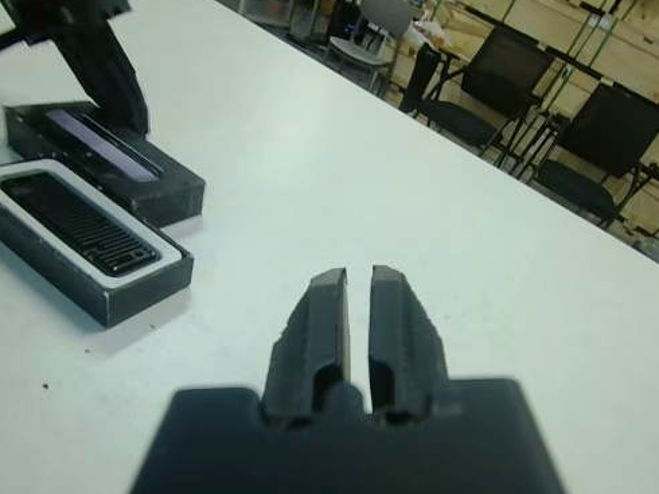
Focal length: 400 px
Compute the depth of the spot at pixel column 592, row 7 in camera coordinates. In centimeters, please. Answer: Measured from the camera, the spot at pixel column 592, row 7 is 230.4 centimeters away.
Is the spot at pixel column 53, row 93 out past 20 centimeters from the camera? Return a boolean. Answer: True
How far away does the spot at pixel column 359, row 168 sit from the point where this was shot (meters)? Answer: From the lens, the spot at pixel column 359, row 168 is about 0.421 meters away.
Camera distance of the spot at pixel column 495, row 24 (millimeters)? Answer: The spot at pixel column 495, row 24 is at a depth of 2605 millimeters.
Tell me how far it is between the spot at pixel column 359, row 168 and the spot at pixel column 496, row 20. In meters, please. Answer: In the real scene, the spot at pixel column 359, row 168 and the spot at pixel column 496, row 20 are separated by 2.790 meters, point to point.
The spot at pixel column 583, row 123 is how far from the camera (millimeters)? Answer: The spot at pixel column 583, row 123 appears at a camera distance of 2123 millimeters.
